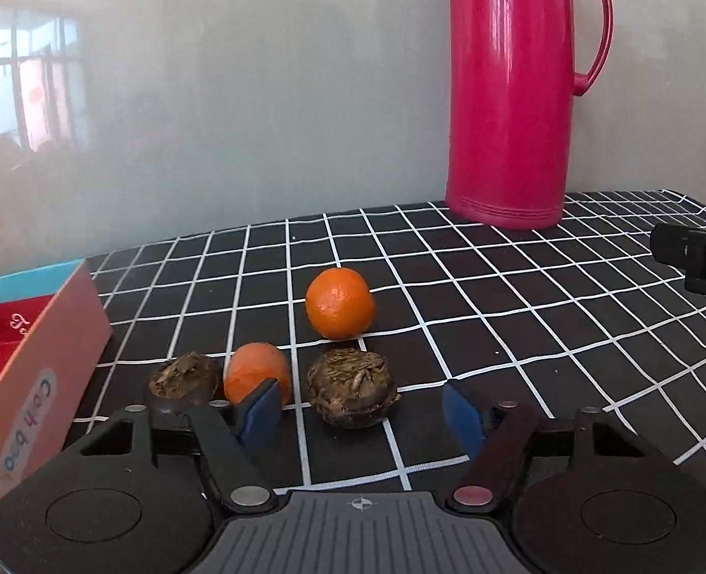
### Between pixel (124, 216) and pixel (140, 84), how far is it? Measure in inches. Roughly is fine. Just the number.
6

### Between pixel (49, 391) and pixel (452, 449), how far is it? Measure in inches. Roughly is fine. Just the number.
8

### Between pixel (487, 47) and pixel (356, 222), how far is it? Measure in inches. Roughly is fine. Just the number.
9

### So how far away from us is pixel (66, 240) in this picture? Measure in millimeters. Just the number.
383

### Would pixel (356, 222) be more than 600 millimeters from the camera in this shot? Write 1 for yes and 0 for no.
0

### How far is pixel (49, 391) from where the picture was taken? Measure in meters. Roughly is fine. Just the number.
0.15

